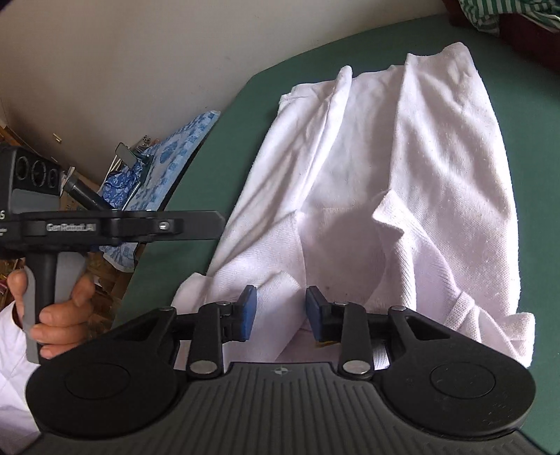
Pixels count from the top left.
the spot at (x=227, y=50) observed depth - 501 mm.
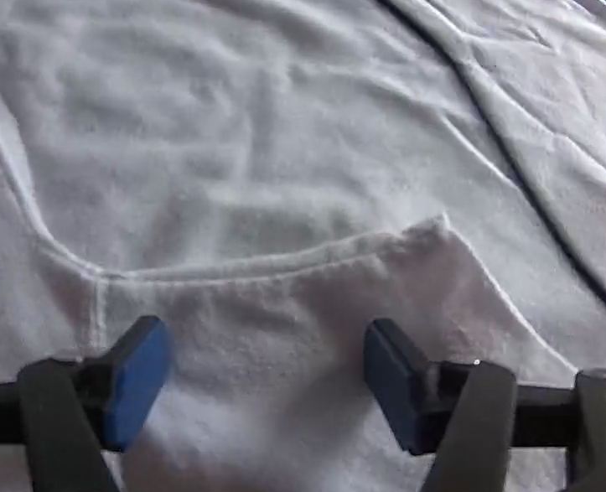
the spot at (x=23, y=102) observed depth - 206 mm.
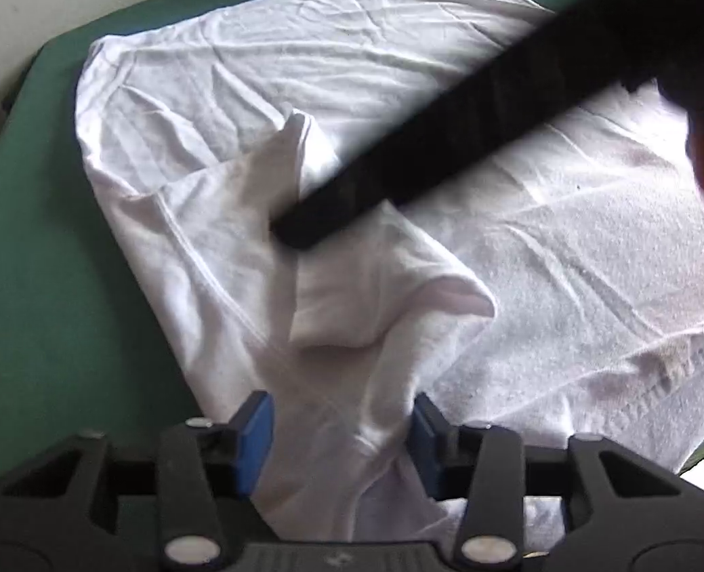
the spot at (x=22, y=115) observed depth - 419 mm.
